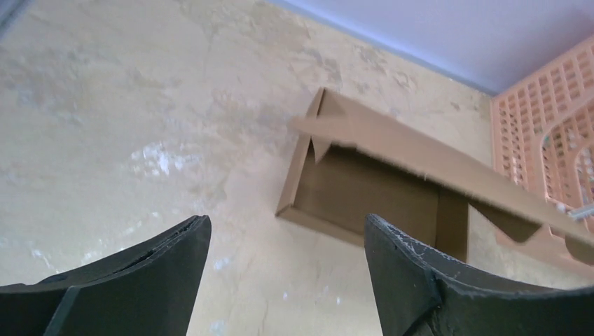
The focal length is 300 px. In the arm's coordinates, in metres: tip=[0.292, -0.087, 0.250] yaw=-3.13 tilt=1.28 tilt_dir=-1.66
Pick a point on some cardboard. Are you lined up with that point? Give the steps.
Cardboard: pixel (370, 167)
Going straight down, the gripper lands at: (227, 271)
Gap right in the picture ~ 0.206 m
Gap up in the picture ~ 0.166 m
Picture right, in the arm's axes = (cos(yaw), sin(yaw)) = (cos(-3.13), sin(-3.13)) = (-1.000, -0.012)
Picture up, in the arm's axes = (-sin(yaw), cos(yaw)) = (0.012, -1.000)
Move = gap right * picture right + gap up * picture up = 0.206 * (-1.000, -0.012) + 0.166 * (0.012, -1.000) = (-0.204, -0.168) m
New position = tip + move = (0.292, -0.087) + (-0.204, -0.168) = (0.088, -0.255) m
Distance to move = sqrt((-0.204)**2 + (-0.168)**2) = 0.264 m
Lined up (within 0.02 m)? 0.264 >= 0.02, so no
